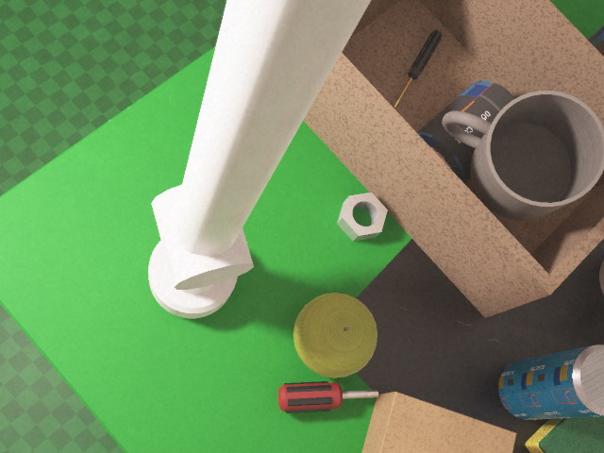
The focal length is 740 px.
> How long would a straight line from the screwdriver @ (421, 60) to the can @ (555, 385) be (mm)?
About 340mm
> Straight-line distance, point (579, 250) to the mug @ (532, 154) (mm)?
About 104mm
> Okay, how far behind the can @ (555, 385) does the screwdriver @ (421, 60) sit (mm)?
About 161mm
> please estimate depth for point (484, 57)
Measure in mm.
About 754mm
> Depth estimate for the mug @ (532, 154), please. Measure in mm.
About 657mm
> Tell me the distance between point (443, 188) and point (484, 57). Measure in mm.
About 221mm
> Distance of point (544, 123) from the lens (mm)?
About 644mm
